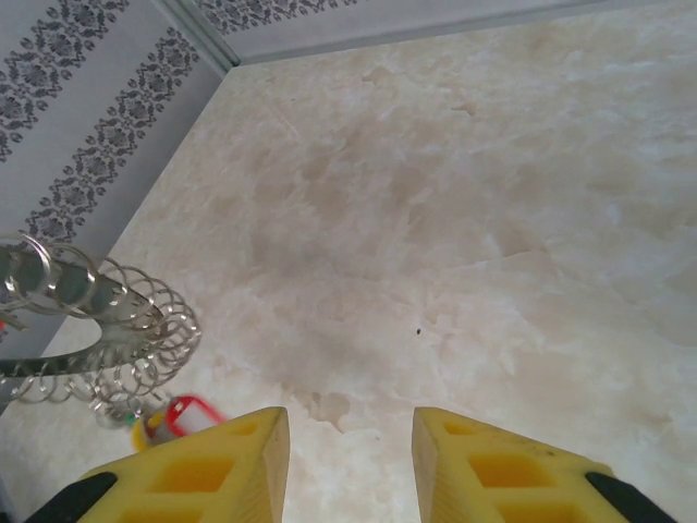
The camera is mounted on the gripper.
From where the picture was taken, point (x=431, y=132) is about 17 inches away.
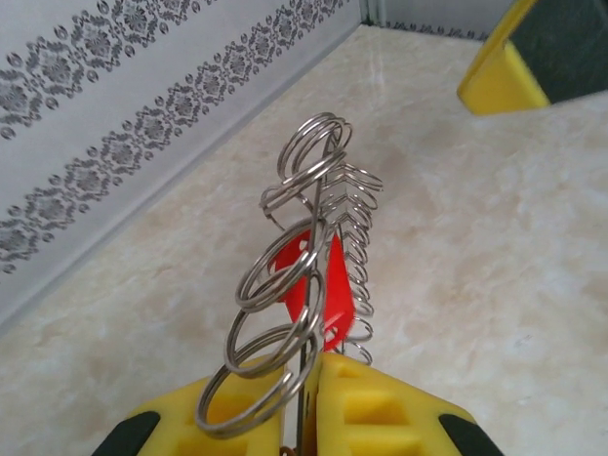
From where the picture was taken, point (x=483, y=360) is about 13 inches away.
